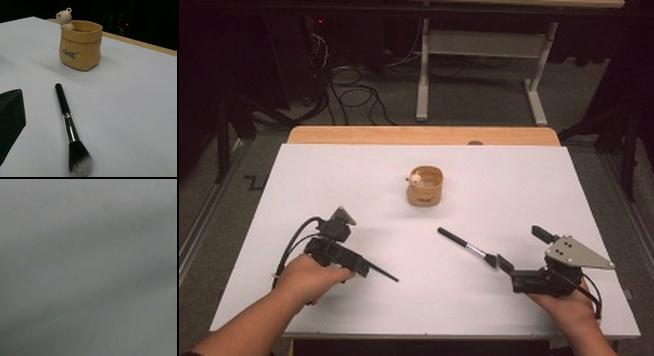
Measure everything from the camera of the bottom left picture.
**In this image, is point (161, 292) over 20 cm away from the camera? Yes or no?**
no

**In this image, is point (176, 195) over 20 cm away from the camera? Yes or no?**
no

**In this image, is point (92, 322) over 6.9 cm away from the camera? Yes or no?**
yes

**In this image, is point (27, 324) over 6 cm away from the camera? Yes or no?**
yes

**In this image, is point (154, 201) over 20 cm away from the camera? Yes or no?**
no

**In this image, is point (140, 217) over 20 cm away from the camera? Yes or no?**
no

